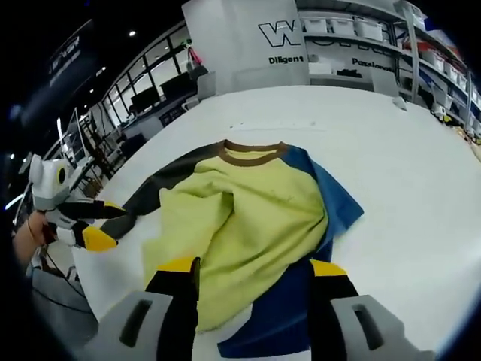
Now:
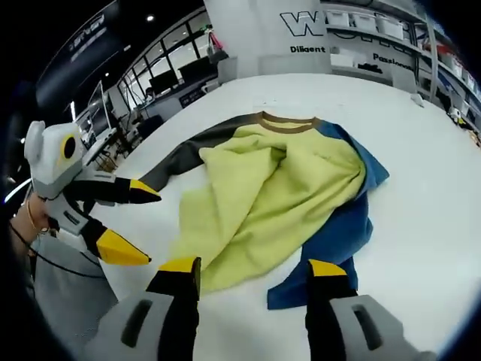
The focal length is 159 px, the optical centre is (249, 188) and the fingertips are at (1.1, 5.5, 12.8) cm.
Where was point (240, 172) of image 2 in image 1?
[191, 221]
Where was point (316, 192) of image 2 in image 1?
[267, 247]
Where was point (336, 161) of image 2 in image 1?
[297, 203]
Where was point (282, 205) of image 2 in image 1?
[231, 262]
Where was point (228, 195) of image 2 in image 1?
[181, 246]
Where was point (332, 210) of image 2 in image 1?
[286, 267]
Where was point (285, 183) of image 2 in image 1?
[238, 233]
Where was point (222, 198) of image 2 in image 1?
[175, 250]
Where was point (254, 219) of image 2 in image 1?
[204, 276]
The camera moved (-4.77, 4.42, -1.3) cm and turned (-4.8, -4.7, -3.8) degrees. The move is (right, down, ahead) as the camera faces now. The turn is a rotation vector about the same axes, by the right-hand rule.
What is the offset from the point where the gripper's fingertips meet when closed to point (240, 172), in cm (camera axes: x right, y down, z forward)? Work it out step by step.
In image 1: (191, 221)
Lens distortion: too large to triangulate
Depth ≈ 18.3 cm
Right of the camera = (x - centre x) × depth / focal length = (240 - 249) × 18.3 / 159 = -1.0 cm
Down from the camera = (y - centre y) × depth / focal length = (172 - 188) × 18.3 / 159 = -1.8 cm
Offset = (right, down, depth) - fingertips = (-1.0, -1.8, 18.3) - (1.1, 5.5, 12.8) = (-2.1, -7.3, 5.5) cm
Would closing now pinch that exact spot? no
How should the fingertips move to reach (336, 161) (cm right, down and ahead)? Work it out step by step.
In image 1: (297, 203)
Lens distortion: too large to triangulate
Depth ≈ 18.7 cm
Right of the camera ≈ 11.6 cm
Down from the camera ≈ -3.6 cm
Offset = (right, down, depth) - fingertips = (11.6, -3.6, 18.7) - (1.1, 5.5, 12.8) = (10.5, -9.1, 5.9) cm
Would closing now pinch that exact spot? no
